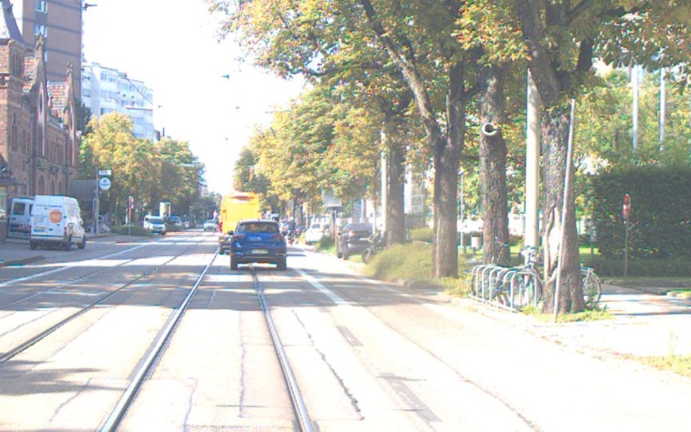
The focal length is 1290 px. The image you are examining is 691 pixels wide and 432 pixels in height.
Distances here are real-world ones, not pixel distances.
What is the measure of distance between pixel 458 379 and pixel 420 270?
22639mm

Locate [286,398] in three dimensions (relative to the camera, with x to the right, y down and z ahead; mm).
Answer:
(-505, 1475, 10910)

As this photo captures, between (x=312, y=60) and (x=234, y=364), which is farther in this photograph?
(x=312, y=60)

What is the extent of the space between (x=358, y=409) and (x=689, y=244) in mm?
27726

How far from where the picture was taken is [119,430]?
947 centimetres

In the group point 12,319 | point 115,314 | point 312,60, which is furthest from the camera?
point 312,60

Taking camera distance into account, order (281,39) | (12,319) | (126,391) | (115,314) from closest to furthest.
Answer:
(126,391)
(12,319)
(115,314)
(281,39)

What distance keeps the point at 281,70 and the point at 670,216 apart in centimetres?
1218

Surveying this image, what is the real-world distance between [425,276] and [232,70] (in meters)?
11.9

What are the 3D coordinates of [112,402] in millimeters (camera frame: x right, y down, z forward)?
(-1937, 1476, 10589)

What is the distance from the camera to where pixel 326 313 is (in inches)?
838

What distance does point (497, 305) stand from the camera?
78.9 ft

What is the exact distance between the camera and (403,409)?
10383 millimetres

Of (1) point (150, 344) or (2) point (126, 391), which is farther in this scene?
(1) point (150, 344)

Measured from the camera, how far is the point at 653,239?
36.2 metres

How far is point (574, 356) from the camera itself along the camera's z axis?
1571cm

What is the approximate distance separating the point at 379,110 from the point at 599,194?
12.6 meters

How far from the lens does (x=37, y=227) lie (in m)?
62.6

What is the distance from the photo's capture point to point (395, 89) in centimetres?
4246

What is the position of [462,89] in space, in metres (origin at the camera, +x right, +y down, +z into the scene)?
(3.03, -3.13, 33.71)

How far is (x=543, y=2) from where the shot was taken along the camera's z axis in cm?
2296

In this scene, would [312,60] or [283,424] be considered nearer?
[283,424]

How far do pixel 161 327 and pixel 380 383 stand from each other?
6560 millimetres
